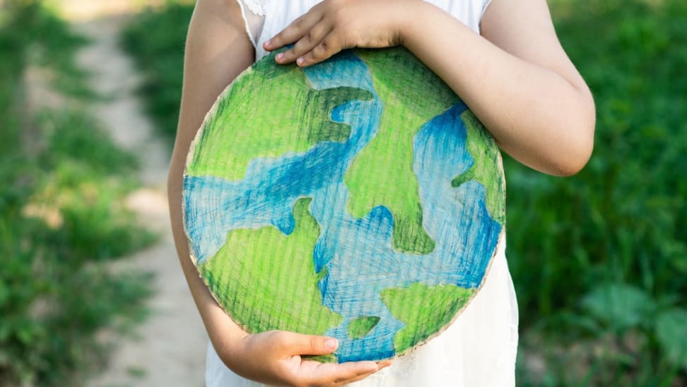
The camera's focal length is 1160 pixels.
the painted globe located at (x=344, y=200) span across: 0.27m
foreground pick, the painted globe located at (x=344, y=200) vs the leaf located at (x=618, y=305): the painted globe
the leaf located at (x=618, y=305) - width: 0.07m
